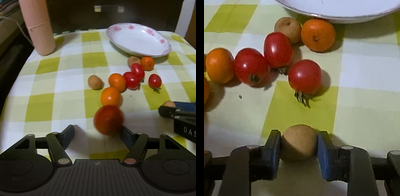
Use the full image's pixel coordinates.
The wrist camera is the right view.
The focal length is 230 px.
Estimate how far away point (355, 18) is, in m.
0.20
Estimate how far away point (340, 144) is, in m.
0.17
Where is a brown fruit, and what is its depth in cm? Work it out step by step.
Location: (299, 142)
Opposite edges: (300, 160), (300, 124)
Span in pixels = 160 − 124 = 36 px
Real span ≈ 2.3 cm
Distance = focal length × real span ÷ span in pixels = 230 × 2.3 ÷ 36 = 14.7 cm
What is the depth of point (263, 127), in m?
0.19
